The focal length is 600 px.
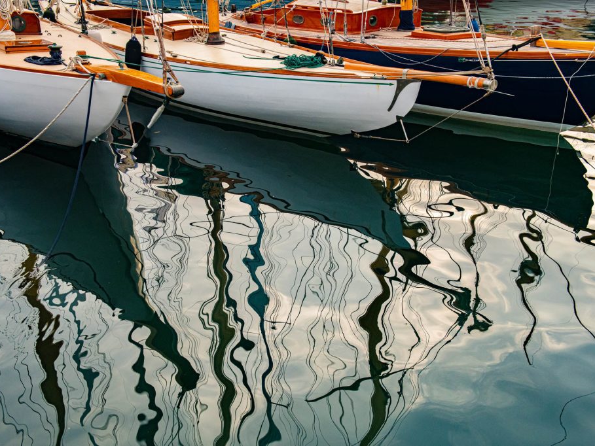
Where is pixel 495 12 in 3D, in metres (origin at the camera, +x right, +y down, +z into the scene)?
(8.10, -8.62, 24.80)

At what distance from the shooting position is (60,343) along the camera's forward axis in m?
4.48

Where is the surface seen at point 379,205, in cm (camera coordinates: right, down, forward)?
(95, -21, 704)

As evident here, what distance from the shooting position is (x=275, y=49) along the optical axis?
10.2 metres

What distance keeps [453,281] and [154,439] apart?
2.99 m

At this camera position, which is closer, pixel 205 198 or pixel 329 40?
pixel 205 198

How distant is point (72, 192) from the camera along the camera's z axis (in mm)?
6778

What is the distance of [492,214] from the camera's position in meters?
6.78

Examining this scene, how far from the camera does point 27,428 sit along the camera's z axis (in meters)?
3.71

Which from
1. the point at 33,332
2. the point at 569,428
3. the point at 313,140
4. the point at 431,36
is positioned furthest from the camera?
the point at 431,36

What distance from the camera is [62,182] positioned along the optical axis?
7.32 m

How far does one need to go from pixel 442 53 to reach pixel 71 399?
319 inches

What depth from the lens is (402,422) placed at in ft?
12.7

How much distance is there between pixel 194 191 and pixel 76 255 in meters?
1.87

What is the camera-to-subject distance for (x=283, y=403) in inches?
157

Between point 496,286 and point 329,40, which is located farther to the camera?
point 329,40

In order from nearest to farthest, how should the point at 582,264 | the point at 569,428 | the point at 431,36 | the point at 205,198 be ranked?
the point at 569,428, the point at 582,264, the point at 205,198, the point at 431,36

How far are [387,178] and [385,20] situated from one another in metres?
5.44

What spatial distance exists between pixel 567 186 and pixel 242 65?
4.81 metres

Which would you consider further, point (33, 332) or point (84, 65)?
point (84, 65)

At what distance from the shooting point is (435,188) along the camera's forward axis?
7550 mm

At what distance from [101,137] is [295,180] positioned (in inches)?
130

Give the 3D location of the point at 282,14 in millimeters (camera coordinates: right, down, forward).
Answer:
(-311, -4316, 12411)
